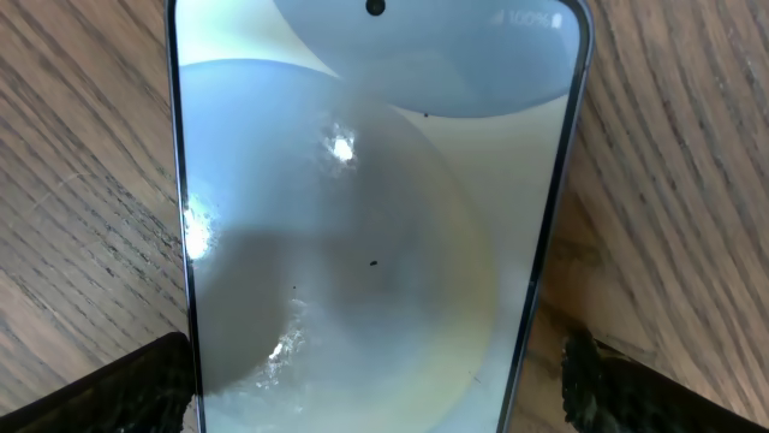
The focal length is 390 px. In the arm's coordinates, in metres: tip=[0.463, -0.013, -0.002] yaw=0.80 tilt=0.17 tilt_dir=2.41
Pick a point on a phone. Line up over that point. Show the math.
Phone: at (374, 206)
Spot straight below the gripper: (382, 350)
Offset right in the picture ≈ -0.002 m
Offset up in the picture ≈ 0.038 m
Picture right, in the arm's axes = (cos(yaw), sin(yaw)) = (cos(0.80), sin(0.80)) = (0.697, 0.717)
Picture up, in the arm's axes = (-sin(yaw), cos(yaw)) = (-0.717, 0.697)
Move = offset right × picture right + offset up × picture up = -0.002 × (0.697, 0.717) + 0.038 × (-0.717, 0.697) = (-0.029, 0.025) m
New position = tip + move = (0.463, -0.013) + (-0.029, 0.025) = (0.434, 0.012) m
Length of the move = √((-0.029)² + 0.025²) = 0.038 m
Lined up to begin with (within 0.02 m)? 0.038 ≥ 0.02, so no
